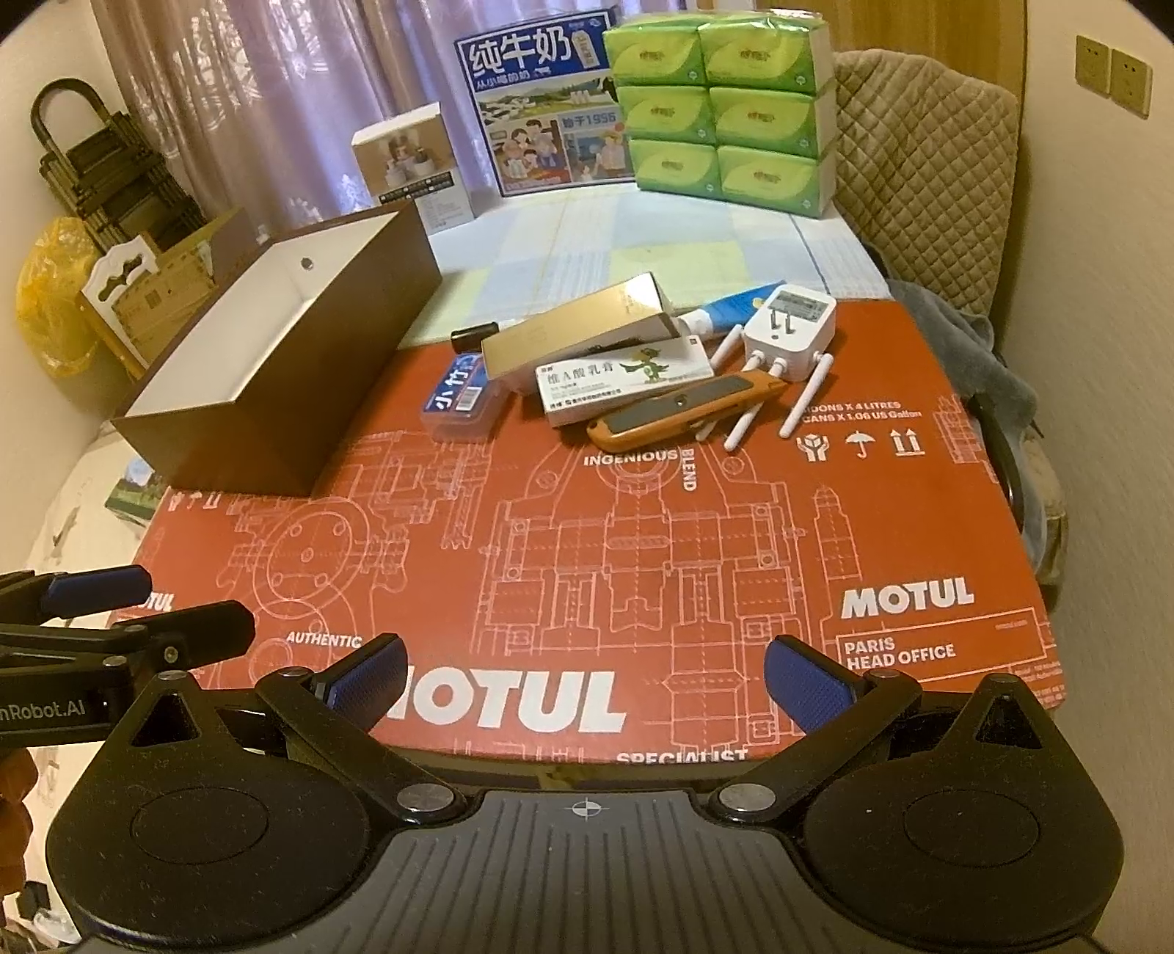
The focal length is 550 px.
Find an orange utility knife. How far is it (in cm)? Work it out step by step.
Pixel: (654, 419)
Edge pixels: (591, 439), (781, 380)
Size in pixels = sqrt((781 - 591)^2 + (439 - 380)^2) = 199 px
True size: about 14.4 cm
Depth = focal length * true size / size in pixels = 550 * 14.4 / 199 = 39.8 cm
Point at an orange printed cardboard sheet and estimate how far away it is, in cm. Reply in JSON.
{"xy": [580, 604], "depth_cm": 33.1}
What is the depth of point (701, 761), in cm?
25.9
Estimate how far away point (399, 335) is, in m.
0.553
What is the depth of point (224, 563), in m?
0.411
